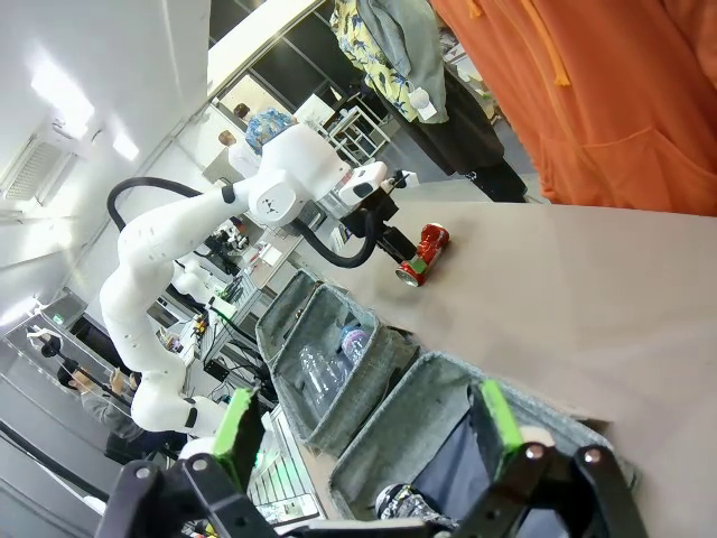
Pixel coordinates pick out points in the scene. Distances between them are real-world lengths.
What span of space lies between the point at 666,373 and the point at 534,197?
1805 millimetres

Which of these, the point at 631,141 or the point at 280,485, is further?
the point at 280,485

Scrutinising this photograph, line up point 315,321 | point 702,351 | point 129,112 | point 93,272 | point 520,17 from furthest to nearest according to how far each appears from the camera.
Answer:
1. point 93,272
2. point 129,112
3. point 315,321
4. point 520,17
5. point 702,351

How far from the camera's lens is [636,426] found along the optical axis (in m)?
0.29

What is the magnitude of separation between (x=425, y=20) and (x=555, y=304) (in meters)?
1.24

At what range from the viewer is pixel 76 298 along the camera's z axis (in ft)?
16.24

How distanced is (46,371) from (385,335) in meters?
3.90

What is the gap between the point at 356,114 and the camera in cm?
510.6

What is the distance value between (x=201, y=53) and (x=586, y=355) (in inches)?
182.39

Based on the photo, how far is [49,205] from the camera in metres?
2.78

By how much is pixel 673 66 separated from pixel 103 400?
3.03m

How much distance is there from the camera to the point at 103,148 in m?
3.32

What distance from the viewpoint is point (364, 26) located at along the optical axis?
132.8cm

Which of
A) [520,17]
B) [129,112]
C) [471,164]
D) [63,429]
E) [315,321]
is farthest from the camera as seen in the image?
[129,112]

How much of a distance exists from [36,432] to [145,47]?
3.21 metres

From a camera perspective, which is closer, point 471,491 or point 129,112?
point 471,491

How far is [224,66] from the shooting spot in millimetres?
4940

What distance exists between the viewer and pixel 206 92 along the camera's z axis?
4.93 metres

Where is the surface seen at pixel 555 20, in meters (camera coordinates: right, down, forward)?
(0.199, -0.262, 0.320)

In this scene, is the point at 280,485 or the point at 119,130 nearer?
the point at 280,485

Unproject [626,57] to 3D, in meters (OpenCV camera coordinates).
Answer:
(0.268, -0.221, 0.300)

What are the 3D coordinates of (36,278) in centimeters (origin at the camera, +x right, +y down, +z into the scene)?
(-362.6, 0.8, 352.6)

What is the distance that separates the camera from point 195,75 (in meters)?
4.13
